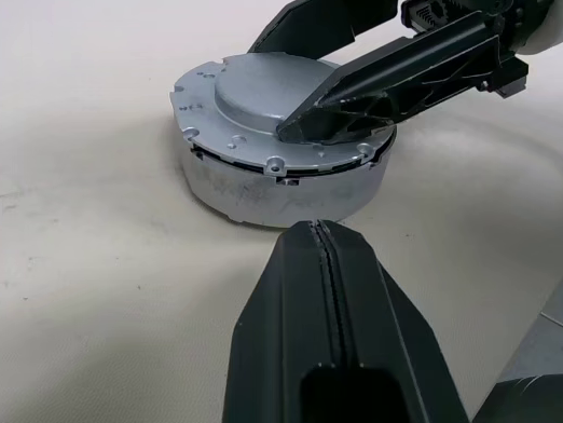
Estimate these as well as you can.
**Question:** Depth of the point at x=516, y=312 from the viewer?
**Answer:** 0.152 m.

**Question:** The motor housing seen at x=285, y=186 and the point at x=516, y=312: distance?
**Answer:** 0.094 m.

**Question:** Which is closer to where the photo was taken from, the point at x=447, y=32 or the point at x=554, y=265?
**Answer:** The point at x=447, y=32.

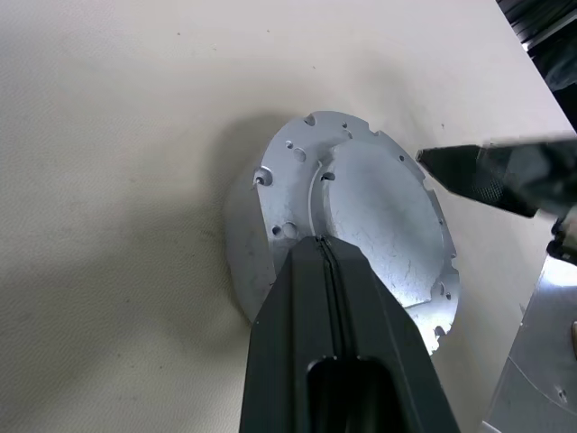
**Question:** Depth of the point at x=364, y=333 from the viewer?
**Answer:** 0.060 m.

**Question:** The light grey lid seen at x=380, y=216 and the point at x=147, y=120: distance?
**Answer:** 0.086 m.

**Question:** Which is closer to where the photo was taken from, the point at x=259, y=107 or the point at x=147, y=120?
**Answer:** The point at x=147, y=120.

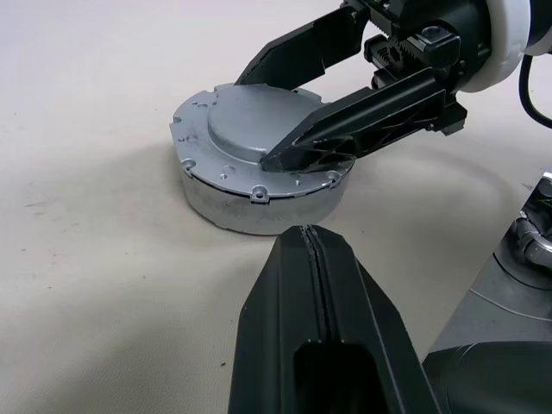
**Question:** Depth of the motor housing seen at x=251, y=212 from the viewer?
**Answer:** 0.142 m.

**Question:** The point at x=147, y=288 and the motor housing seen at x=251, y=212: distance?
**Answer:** 0.051 m.

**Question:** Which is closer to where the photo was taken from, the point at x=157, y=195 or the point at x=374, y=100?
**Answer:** The point at x=374, y=100.

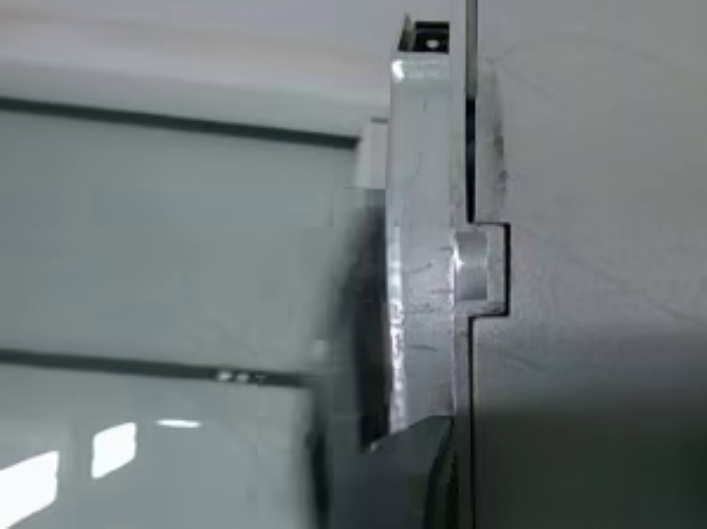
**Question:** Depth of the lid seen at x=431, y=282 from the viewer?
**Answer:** 0.092 m.

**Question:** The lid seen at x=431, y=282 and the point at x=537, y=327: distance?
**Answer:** 0.014 m.

